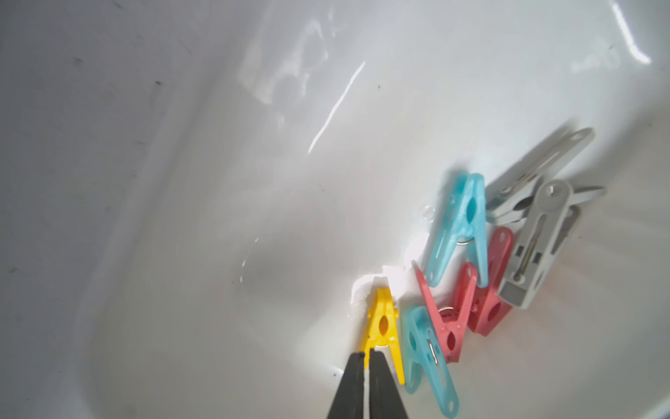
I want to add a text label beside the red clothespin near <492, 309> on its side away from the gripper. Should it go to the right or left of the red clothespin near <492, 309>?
right
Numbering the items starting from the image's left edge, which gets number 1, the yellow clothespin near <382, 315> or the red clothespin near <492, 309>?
the yellow clothespin
